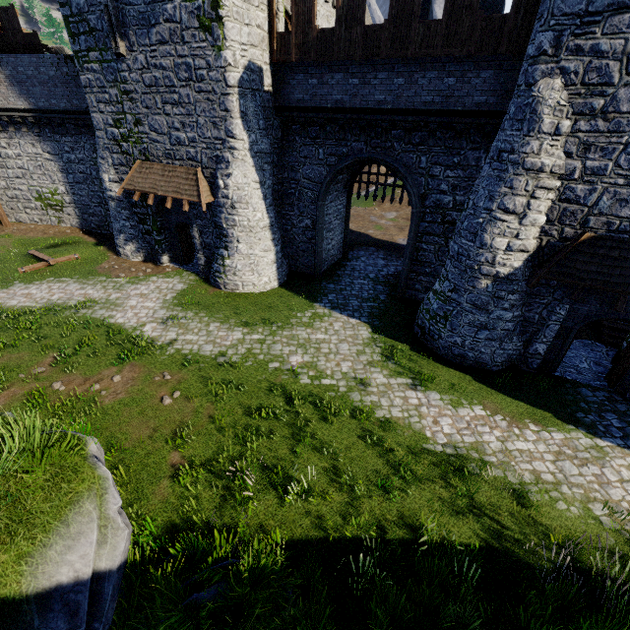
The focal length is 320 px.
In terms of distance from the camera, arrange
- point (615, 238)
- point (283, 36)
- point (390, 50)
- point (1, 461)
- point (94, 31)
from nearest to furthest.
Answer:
1. point (1, 461)
2. point (615, 238)
3. point (390, 50)
4. point (283, 36)
5. point (94, 31)

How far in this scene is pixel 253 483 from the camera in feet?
26.5

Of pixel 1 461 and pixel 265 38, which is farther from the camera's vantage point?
pixel 265 38

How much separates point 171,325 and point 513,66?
1615cm

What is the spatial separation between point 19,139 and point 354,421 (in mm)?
27812

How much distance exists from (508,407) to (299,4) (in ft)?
55.6

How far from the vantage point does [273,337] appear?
1349cm

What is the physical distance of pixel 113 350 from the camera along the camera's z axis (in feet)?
40.6

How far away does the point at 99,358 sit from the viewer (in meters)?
12.0

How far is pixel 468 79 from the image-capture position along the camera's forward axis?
11336mm

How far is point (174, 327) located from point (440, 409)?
11.2m

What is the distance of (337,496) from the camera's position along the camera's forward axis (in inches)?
310

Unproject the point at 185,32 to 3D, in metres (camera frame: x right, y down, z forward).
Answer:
(-5.09, -11.08, 12.38)

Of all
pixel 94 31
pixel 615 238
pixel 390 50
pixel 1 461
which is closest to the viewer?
pixel 1 461

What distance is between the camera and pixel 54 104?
61.2 ft

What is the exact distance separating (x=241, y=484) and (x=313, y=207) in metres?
13.6

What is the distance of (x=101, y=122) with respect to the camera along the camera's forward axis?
16562mm

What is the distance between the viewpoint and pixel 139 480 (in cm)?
806

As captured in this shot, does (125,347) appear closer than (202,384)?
No

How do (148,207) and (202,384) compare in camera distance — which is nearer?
(202,384)

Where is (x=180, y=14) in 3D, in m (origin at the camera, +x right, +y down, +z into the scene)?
(-5.17, -11.58, 12.12)

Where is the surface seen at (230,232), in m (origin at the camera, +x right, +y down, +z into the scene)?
(-4.12, -4.02, 15.42)

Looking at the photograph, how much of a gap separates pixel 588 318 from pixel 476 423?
532 cm
